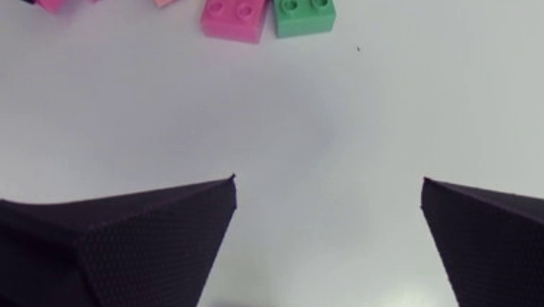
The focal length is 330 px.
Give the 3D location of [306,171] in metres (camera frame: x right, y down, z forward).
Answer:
(0.017, 0.009, 0.168)

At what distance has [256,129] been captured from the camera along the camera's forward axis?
17.1 cm

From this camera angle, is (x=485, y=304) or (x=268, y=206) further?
(x=268, y=206)

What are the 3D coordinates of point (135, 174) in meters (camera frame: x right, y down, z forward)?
(-0.075, 0.013, 0.170)

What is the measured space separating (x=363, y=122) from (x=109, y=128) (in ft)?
0.468

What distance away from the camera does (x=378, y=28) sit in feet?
0.576

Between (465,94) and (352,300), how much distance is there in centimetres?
13.6

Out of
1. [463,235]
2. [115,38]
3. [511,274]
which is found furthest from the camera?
[115,38]

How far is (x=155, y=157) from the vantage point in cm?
17.0

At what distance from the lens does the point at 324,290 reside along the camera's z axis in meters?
0.161

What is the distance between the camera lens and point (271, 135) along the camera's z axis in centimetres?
17.0

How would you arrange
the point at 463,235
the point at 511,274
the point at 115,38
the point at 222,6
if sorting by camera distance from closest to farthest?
the point at 511,274, the point at 463,235, the point at 222,6, the point at 115,38

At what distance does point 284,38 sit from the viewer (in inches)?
6.92

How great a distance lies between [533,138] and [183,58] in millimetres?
225

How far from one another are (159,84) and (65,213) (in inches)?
4.97

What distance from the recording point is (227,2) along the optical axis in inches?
6.27

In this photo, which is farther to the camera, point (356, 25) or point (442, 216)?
point (356, 25)

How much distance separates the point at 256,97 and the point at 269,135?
2.1cm

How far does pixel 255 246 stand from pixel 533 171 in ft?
0.579

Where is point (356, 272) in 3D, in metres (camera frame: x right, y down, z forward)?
(0.042, 0.064, 0.162)

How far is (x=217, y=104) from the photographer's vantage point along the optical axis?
0.566 ft

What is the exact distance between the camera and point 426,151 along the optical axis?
0.549 ft

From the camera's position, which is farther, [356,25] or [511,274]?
[356,25]
